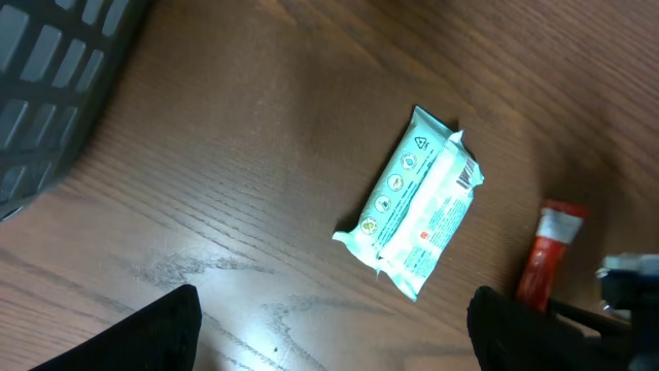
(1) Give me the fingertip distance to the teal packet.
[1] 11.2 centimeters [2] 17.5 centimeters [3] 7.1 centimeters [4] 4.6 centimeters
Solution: [2] 17.5 centimeters
